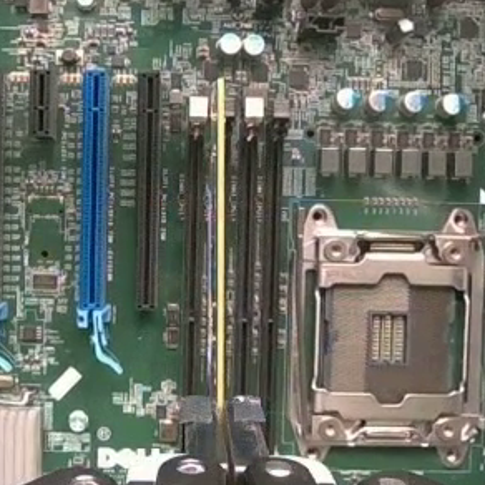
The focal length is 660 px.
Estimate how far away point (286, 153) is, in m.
0.262
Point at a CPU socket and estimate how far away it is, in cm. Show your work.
Location: (387, 313)
Edge pixels: (384, 445), (392, 232)
Span in pixels = sqrt((392 - 384)^2 + (445 - 232)^2) = 213 px
Real span ≈ 8.5 cm
Depth = focal length * real span / span in pixels = 660 * 8.5 / 213 = 26.3 cm
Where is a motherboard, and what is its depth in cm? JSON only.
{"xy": [196, 180], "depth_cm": 26.0}
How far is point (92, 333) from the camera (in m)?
0.261
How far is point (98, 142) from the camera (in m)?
0.253
